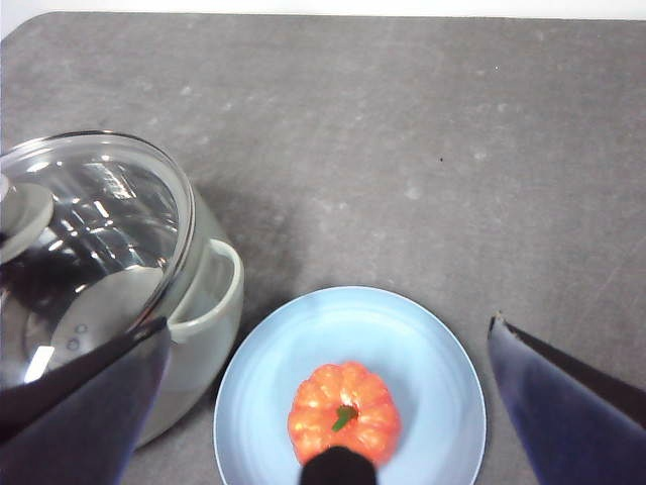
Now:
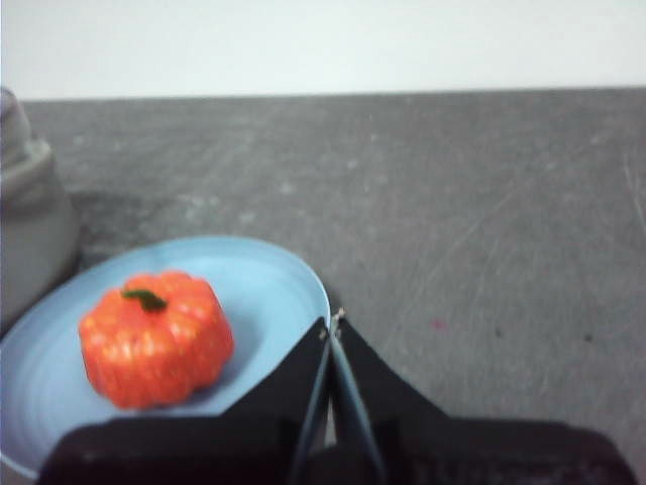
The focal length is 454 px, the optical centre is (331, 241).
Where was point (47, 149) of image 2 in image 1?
[238, 263]
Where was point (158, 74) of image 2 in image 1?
out of view
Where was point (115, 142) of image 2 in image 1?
[224, 100]
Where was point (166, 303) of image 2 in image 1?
[356, 413]
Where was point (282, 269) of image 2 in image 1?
[428, 327]
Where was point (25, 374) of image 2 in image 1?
[235, 424]
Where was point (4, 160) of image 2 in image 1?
[201, 270]
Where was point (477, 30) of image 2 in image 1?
out of view
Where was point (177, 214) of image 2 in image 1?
[310, 224]
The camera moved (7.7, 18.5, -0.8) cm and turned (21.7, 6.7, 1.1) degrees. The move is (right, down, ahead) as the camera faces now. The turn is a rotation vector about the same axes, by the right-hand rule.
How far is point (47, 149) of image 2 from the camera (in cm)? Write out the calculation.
Match in image 1: (238, 263)
Lens distortion: small
Without the rotation = (238, 263) rotated by (-21.7, -6.7, -1.1) degrees = (170, 455)
Parallax in y = 455 - 149 = 306 px
Pixels from centre = 455 - 241 = 214 px
Depth = (focal length × move down - pixels from centre × move ahead) / parallax = (454 × 18.5 - 214 × (-0.8)) / 306 = (8399 - (-171.2)) / 306 = 8570.2 / 306 = 28.0 cm
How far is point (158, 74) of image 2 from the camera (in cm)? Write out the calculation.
Match in image 1: out of view, so can't triangulate
Depth ≈ 78.7 cm
